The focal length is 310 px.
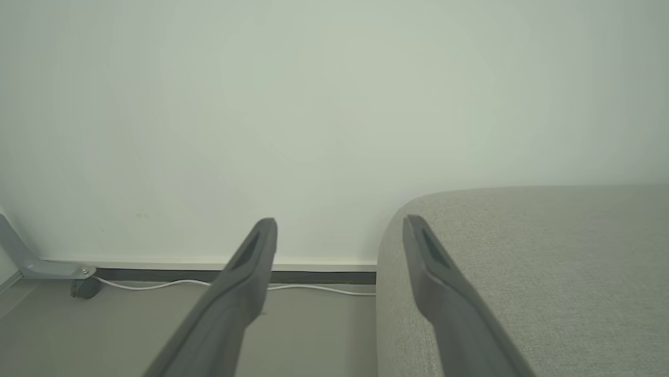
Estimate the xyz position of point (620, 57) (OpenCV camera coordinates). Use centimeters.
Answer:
(46.8, -21.4, 50.2)

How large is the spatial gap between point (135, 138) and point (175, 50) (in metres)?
0.217

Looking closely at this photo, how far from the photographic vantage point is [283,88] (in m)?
0.586

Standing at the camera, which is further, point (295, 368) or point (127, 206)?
point (127, 206)

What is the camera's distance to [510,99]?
0.558 meters

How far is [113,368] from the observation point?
2.087ft

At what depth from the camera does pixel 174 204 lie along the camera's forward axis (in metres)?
0.740

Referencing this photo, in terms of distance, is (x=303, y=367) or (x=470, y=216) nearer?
(x=470, y=216)

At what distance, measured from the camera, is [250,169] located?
0.677m

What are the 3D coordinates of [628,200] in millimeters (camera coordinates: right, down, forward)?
(394, 16, 409)

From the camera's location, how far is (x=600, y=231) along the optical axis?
350mm

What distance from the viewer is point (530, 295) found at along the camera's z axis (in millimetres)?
286

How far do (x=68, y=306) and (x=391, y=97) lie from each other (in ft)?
3.132

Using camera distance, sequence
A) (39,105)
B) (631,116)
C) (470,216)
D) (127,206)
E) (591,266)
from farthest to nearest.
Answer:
(127,206), (39,105), (631,116), (470,216), (591,266)

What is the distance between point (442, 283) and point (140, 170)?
774 mm

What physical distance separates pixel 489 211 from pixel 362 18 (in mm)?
361

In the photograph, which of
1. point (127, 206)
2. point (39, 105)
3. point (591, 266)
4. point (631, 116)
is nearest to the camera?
point (591, 266)

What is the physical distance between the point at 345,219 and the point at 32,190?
76.5cm

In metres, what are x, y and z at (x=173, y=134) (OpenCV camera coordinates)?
(-0.332, -0.112, 0.650)

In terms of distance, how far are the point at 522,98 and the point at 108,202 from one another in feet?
3.020

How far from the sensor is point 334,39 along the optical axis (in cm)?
53.7

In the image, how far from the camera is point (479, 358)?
0.205 feet

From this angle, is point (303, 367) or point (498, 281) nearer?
point (498, 281)
